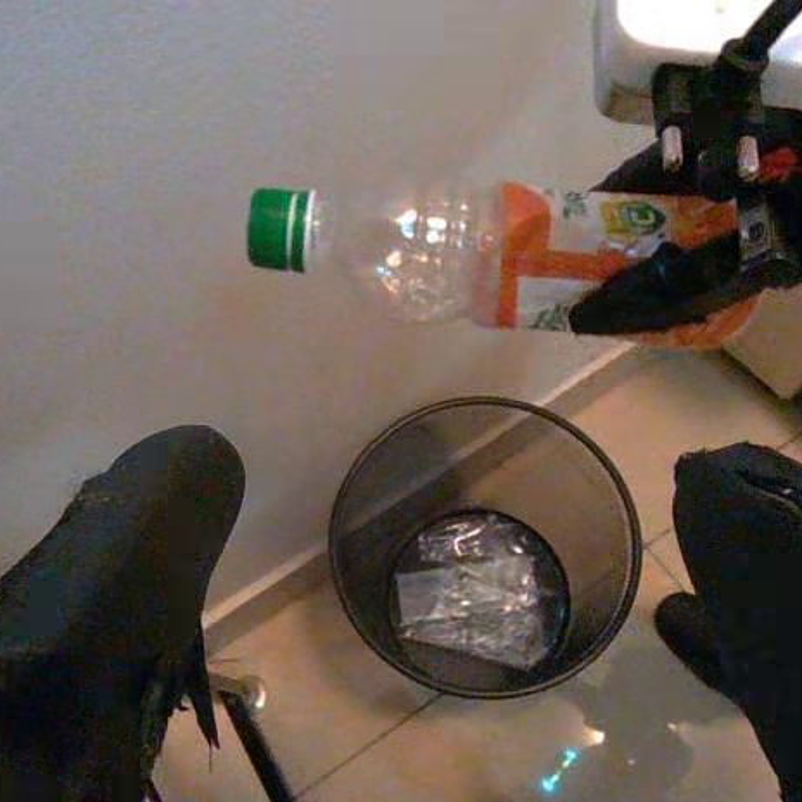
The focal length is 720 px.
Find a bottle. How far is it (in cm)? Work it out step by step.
Pixel: (510, 254)
Edge pixels: (487, 325), (493, 187)
Size in pixels = sqrt((493 - 487)**2 + (325 - 187)**2) = 138 px
Actual size ~ 4.8 cm
Depth = focal length * actual size / size in pixels = 720 * 4.8 / 138 = 25.0 cm
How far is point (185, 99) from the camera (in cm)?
31.2
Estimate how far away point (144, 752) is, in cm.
7.3
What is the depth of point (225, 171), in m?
0.353
